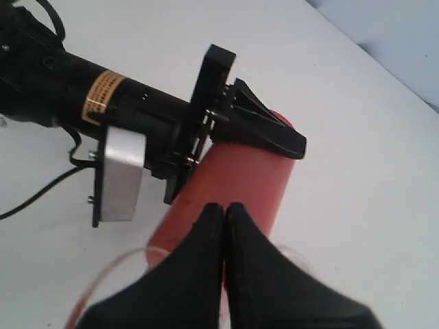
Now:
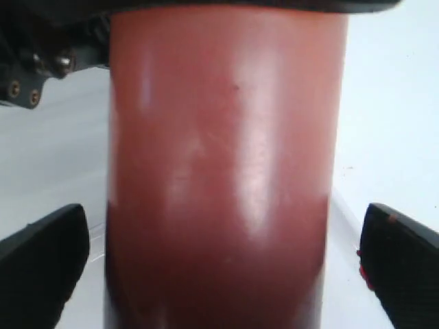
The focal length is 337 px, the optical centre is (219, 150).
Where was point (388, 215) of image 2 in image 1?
on the gripper
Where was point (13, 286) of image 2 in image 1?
on the gripper
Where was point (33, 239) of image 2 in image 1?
on the gripper
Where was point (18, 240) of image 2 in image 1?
on the gripper
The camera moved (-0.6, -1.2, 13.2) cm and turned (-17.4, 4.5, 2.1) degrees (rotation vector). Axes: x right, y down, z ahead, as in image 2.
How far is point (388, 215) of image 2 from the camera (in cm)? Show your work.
Same point in image 1: it moves with the camera, so can't triangulate
Estimated depth ≈ 10.6 cm
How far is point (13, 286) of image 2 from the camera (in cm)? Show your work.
Same point in image 1: it moves with the camera, so can't triangulate
Estimated depth ≈ 8.1 cm
